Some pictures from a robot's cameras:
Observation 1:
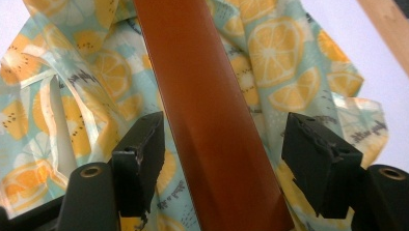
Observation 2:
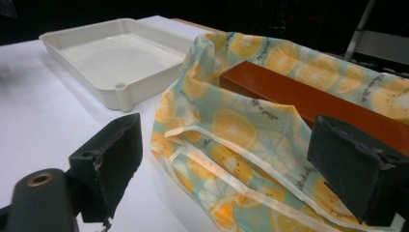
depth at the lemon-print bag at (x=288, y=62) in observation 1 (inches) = 6
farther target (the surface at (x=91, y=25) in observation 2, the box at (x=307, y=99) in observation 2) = surface at (x=91, y=25) in observation 2
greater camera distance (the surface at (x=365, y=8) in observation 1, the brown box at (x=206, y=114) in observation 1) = surface at (x=365, y=8) in observation 1
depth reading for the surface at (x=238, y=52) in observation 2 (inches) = 12
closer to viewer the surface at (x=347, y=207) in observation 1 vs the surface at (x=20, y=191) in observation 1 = surface at (x=347, y=207) in observation 1
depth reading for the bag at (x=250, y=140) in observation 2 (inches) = 8
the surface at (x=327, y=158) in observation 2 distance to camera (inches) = 3
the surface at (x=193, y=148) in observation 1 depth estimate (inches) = 4
